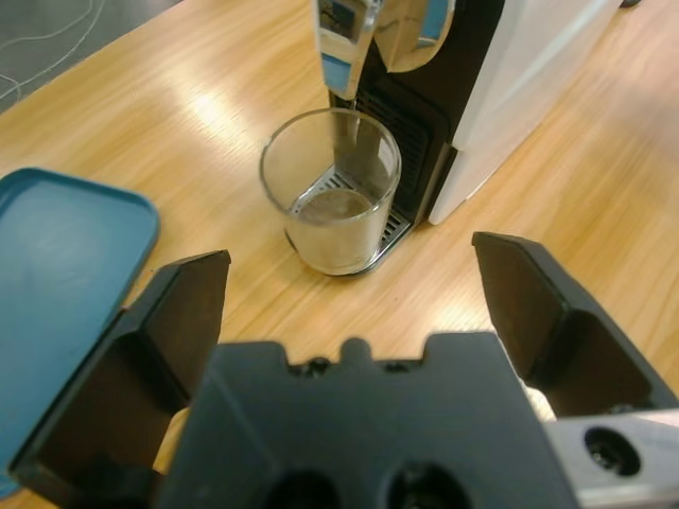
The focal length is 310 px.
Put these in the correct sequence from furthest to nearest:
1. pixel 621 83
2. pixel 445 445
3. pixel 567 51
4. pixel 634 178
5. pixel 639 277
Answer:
1. pixel 621 83
2. pixel 634 178
3. pixel 639 277
4. pixel 567 51
5. pixel 445 445

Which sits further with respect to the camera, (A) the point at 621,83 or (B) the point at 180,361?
(A) the point at 621,83

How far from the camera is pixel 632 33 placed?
358 millimetres

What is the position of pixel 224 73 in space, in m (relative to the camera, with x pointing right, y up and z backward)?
(-0.129, 0.212, -0.330)

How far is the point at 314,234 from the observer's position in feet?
0.562

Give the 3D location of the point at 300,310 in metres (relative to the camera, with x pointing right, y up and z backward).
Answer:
(-0.036, -0.027, -0.243)

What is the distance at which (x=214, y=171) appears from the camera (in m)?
0.287

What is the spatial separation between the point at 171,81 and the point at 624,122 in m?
0.464

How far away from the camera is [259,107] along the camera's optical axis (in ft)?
1.029

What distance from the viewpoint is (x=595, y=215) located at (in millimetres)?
272

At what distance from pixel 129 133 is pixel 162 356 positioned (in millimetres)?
320

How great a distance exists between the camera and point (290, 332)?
0.780 feet

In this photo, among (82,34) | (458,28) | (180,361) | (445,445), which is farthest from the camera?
(82,34)

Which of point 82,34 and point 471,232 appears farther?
point 82,34

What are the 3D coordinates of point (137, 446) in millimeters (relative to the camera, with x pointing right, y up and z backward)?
(-48, -39, -72)

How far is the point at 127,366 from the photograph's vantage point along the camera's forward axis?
0.232ft

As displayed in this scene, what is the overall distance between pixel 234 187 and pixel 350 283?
0.137 metres

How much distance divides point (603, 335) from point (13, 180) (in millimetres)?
421

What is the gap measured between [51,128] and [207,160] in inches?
6.69

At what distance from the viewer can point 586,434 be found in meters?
0.046

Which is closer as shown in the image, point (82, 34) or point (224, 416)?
point (224, 416)

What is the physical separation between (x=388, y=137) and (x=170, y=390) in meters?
0.144

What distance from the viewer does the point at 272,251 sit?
26.0cm
